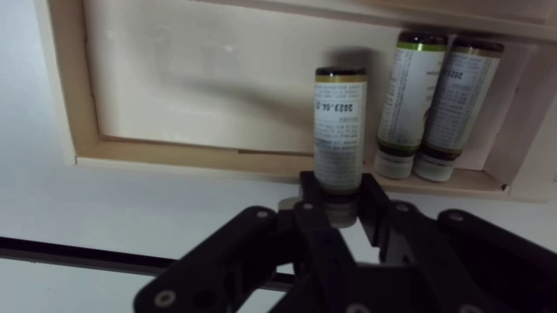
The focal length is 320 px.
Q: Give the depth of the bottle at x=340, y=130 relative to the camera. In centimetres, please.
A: The camera is 14.7 centimetres from the bottle at x=340, y=130.
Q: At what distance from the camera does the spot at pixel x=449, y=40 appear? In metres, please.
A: 0.165 metres.
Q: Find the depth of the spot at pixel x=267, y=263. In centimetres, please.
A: Somewhere near 12.0 centimetres.
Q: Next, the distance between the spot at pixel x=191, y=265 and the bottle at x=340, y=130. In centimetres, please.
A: roughly 8.8 centimetres
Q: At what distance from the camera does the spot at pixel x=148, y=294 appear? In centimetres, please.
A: Somewhere near 8.2 centimetres.
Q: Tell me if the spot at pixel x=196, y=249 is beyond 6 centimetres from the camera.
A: Yes
